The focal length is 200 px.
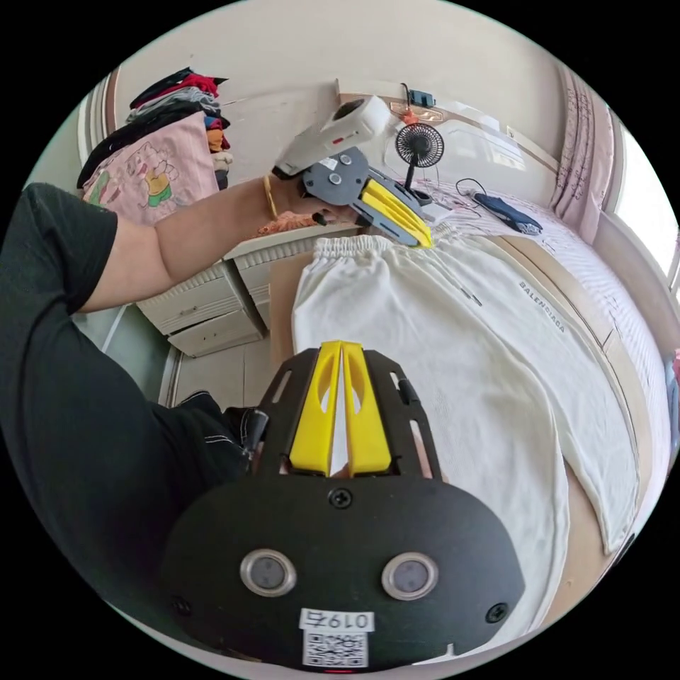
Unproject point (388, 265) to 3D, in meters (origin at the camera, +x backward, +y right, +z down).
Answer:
(-0.475, 0.118, -0.198)

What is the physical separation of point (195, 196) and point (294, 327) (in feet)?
3.038

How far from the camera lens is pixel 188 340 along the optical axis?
1.234 meters

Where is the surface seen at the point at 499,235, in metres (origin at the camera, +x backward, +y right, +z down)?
(-0.677, 0.740, -0.510)

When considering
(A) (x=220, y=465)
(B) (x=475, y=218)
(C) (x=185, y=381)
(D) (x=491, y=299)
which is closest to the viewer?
(A) (x=220, y=465)

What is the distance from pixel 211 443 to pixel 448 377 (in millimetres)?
434

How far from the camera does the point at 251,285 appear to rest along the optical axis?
3.499ft

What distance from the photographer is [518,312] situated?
0.395 metres

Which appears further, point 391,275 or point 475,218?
point 475,218

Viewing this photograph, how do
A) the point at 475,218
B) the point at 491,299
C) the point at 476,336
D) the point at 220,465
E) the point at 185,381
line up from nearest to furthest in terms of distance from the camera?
the point at 220,465 → the point at 476,336 → the point at 491,299 → the point at 475,218 → the point at 185,381

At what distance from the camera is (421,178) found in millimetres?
1046

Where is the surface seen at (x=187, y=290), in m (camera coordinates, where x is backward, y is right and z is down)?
(-0.930, -0.910, -0.315)

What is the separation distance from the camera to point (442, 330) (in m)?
0.369

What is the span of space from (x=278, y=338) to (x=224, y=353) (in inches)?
51.70

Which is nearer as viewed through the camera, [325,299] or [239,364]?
[325,299]

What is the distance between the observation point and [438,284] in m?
0.409

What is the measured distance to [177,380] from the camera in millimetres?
1333

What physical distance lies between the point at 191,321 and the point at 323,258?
45.30 inches

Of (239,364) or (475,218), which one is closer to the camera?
(475,218)

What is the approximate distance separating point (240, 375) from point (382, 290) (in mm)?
1292

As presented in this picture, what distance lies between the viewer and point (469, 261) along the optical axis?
487mm

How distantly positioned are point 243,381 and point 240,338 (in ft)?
1.074

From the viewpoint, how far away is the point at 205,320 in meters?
1.151
